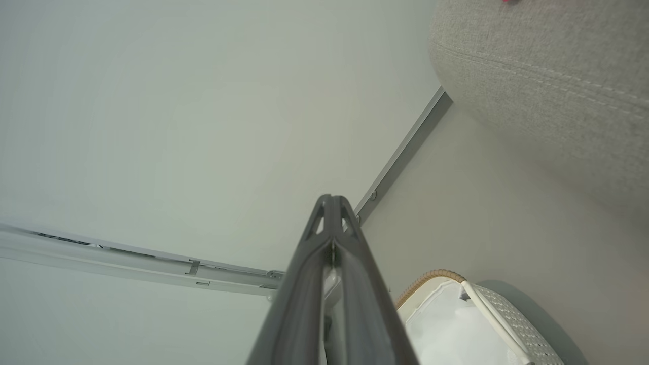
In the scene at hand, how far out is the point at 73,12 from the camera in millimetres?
414

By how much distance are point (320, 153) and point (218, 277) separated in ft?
1.658

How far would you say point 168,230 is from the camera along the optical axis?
723mm

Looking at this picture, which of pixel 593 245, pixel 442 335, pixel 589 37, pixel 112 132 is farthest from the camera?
pixel 112 132

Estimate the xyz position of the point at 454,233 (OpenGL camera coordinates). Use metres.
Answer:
(0.290, -0.115, -0.549)

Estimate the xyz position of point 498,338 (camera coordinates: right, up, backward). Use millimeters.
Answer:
(265, -239, -365)

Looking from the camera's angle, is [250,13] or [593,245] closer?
[593,245]

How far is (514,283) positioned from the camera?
417 mm

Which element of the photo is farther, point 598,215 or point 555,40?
point 598,215

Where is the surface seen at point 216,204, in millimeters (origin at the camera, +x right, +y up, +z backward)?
(-305, -66, -704)

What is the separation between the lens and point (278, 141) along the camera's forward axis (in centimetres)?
63.0

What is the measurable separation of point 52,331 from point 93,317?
0.237 feet

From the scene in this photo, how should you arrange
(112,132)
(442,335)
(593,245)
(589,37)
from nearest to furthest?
(589,37), (593,245), (442,335), (112,132)

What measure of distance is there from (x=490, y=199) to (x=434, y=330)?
0.906 ft

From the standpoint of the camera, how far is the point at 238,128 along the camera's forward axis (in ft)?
1.954

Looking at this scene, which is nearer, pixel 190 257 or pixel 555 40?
pixel 555 40

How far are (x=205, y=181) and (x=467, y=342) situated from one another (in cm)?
66.6

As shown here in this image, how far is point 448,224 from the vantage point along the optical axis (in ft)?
1.869

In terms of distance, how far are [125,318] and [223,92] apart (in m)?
0.574

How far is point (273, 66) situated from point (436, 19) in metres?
0.346

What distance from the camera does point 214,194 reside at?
68.6cm

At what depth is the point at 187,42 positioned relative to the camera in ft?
1.588

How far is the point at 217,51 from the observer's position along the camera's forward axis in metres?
0.502
